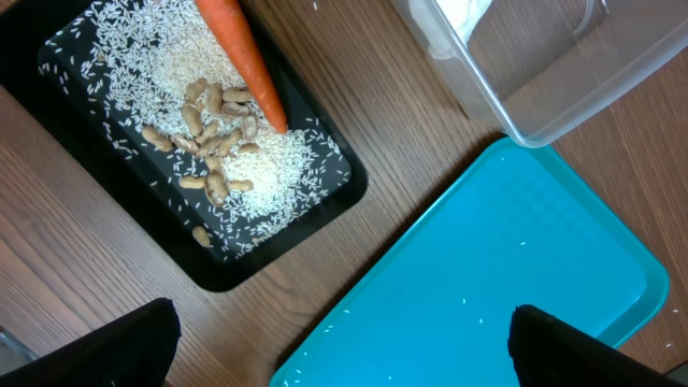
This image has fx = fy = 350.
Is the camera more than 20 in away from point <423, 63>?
Nope.
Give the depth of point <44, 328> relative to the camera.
Around 14.2 in.
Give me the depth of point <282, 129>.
Around 12.5 in.
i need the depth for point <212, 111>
Around 12.3 in.
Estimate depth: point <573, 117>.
Around 9.5 in.
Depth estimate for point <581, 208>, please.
Around 14.9 in.
